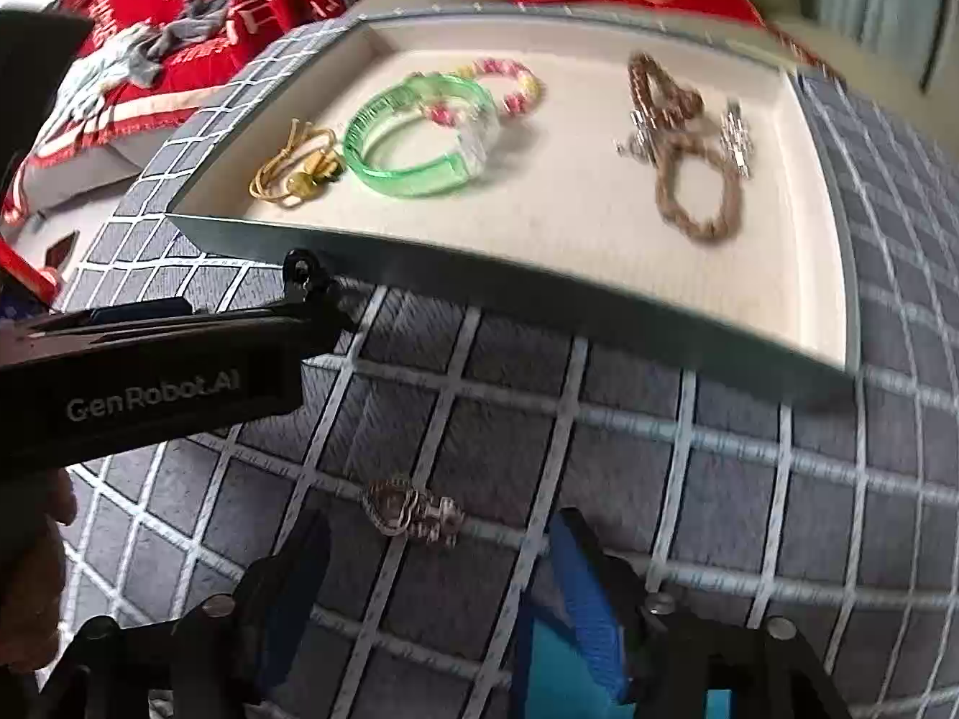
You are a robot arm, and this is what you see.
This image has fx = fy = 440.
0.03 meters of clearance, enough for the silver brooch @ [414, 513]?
yes
